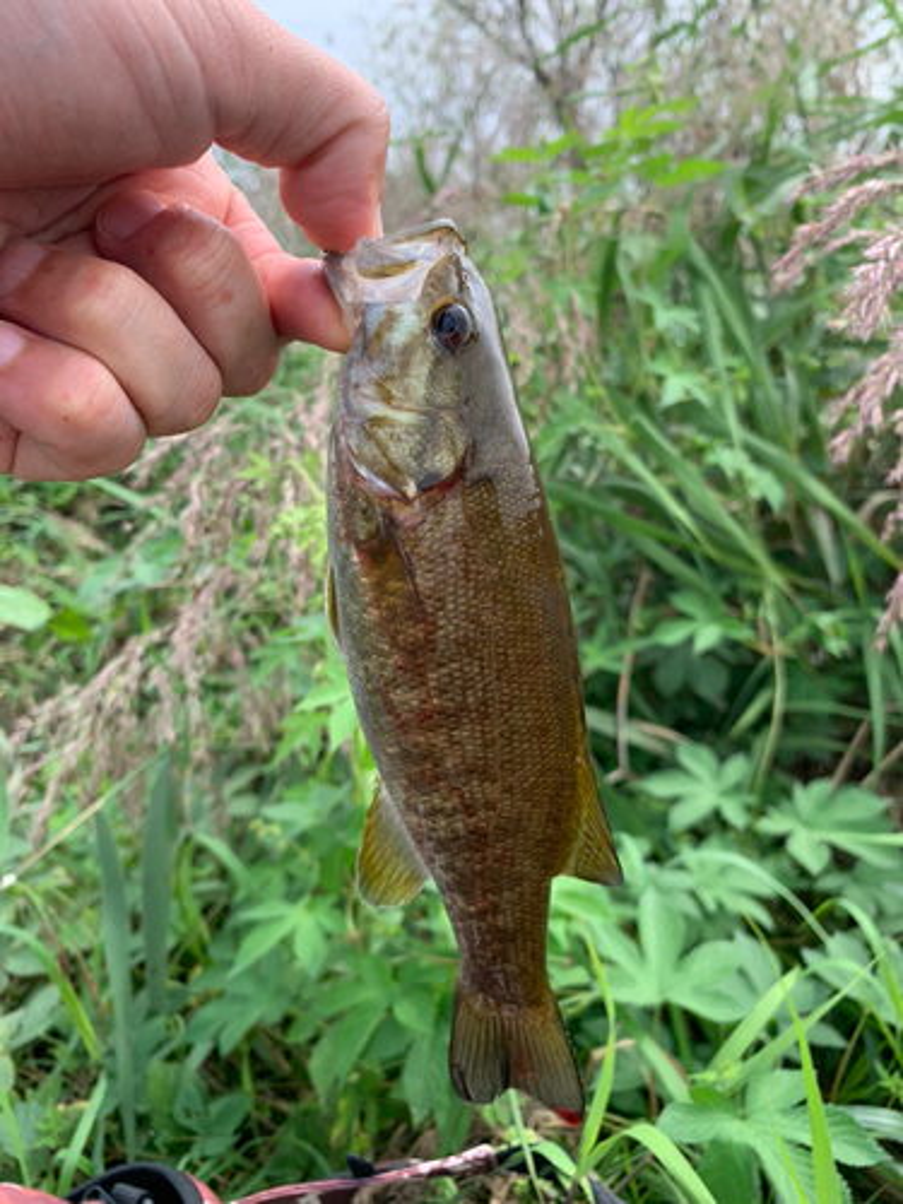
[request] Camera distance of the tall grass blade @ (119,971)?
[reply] The camera is 23.8 inches from the tall grass blade @ (119,971).
